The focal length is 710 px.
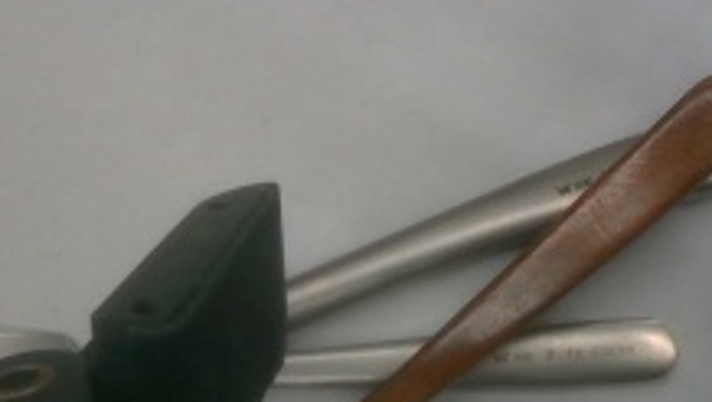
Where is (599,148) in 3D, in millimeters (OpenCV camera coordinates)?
(56, -12, 157)

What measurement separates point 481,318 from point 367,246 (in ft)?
0.11

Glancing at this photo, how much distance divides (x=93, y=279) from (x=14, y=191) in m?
0.03

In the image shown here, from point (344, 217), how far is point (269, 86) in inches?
1.62

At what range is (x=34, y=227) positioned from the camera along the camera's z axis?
0.19m

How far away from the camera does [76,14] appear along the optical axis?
0.673 feet

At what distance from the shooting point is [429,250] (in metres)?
0.16

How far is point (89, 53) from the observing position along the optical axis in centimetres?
20.0

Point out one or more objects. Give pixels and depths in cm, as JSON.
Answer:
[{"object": "wooden spoon", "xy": [517, 279], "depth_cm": 14.4}]

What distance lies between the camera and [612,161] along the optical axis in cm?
15.3

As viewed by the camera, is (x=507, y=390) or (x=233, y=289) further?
(x=507, y=390)

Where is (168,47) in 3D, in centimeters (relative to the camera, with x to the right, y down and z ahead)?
(-4.9, -4.1, 19.5)

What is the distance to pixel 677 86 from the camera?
0.525 feet

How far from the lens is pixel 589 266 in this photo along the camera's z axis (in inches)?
5.60

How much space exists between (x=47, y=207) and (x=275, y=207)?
11.4 cm

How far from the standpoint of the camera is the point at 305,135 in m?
0.18

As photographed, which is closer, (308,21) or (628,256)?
(628,256)

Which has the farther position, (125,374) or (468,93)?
(468,93)
